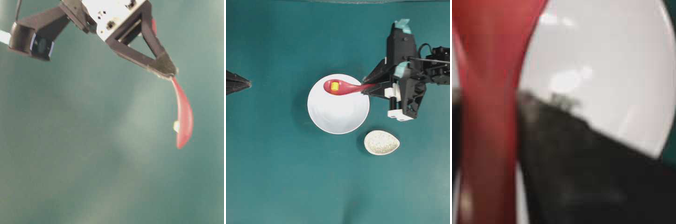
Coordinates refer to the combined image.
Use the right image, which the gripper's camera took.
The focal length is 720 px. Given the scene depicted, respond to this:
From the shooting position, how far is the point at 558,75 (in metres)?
0.34

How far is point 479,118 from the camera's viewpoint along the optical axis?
167mm

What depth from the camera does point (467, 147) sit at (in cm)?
16.4

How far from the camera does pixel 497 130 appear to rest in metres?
0.17

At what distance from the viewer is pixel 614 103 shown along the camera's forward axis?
12.85 inches

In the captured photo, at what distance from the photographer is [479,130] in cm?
16.6

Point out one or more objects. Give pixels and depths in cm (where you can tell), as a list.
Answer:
- bowl (614,49): 33.1 cm
- spoon (491,25)

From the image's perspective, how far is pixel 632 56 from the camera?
321 mm

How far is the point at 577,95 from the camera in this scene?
341 millimetres

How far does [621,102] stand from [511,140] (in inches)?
6.42

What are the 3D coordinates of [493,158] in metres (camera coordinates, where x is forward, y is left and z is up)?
(0.163, 0.016, -0.011)

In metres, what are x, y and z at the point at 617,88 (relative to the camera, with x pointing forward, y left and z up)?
(0.328, -0.024, 0.011)
